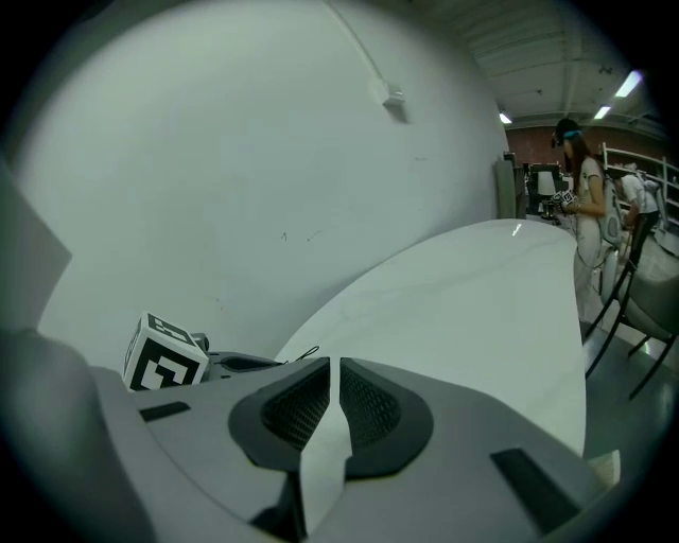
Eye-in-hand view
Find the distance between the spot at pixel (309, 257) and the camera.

Roughly 451 millimeters.

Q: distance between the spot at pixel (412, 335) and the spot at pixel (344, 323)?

150 millimeters or so.

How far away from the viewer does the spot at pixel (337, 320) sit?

Roughly 376 millimeters from the viewpoint.

